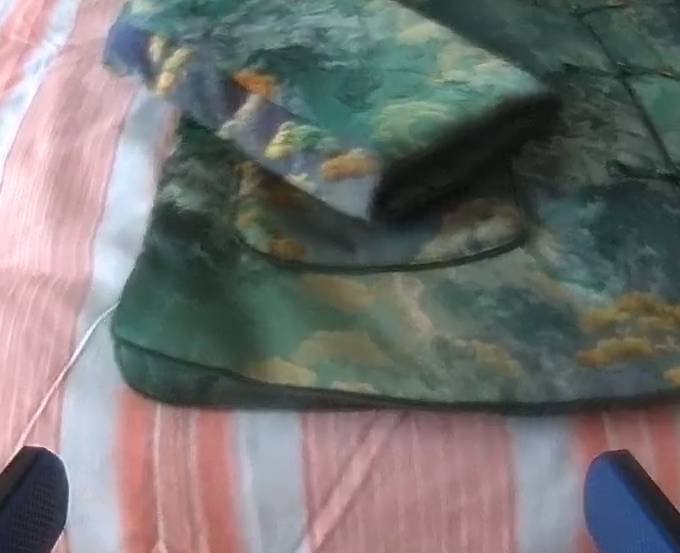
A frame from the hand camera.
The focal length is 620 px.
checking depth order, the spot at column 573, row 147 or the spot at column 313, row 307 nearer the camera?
the spot at column 313, row 307
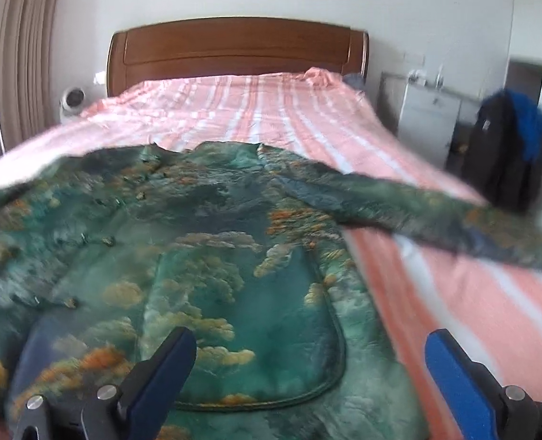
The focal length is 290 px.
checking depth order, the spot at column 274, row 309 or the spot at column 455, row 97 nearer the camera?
the spot at column 274, row 309
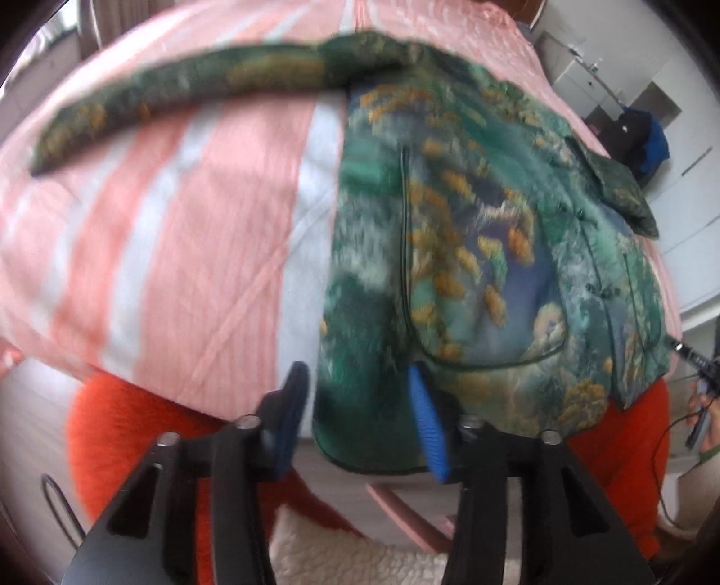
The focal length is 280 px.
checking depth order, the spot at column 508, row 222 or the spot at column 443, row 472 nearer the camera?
the spot at column 443, row 472
